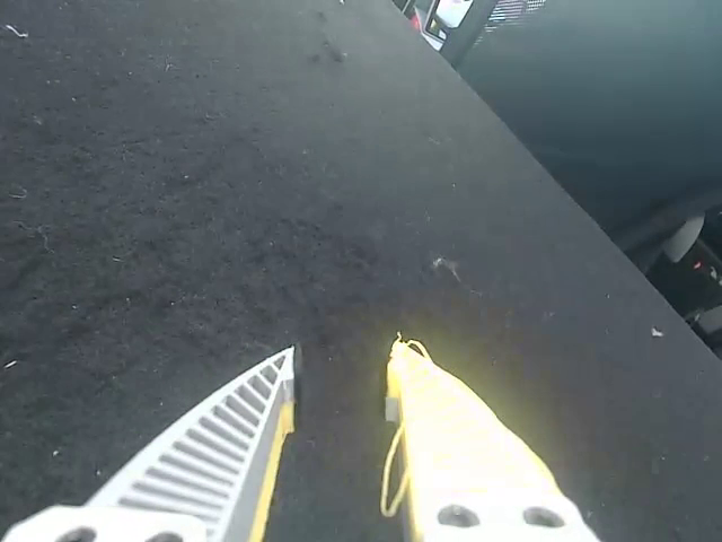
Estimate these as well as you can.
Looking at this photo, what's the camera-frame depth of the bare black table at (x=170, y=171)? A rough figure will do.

about 249 mm

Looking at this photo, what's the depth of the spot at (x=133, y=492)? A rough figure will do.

about 85 mm

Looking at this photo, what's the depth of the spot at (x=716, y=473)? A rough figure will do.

about 315 mm

